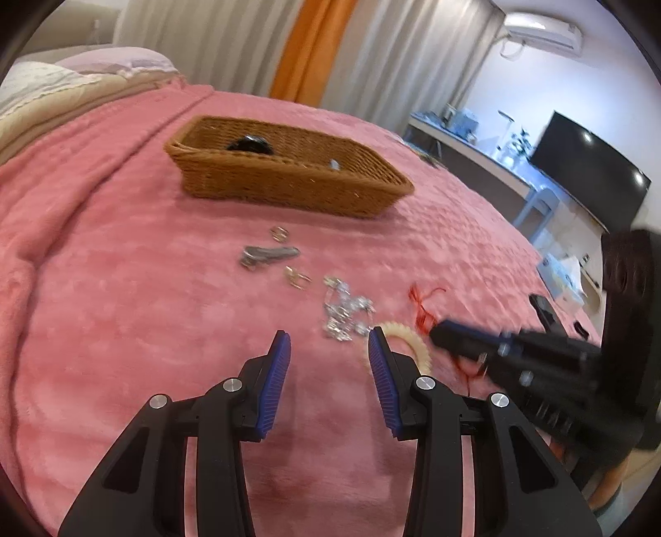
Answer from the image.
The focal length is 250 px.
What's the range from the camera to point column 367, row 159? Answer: Roughly 38.0 cm
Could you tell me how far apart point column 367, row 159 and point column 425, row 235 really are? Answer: Roughly 15.6 cm
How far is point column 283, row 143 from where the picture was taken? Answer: Roughly 35.6 cm
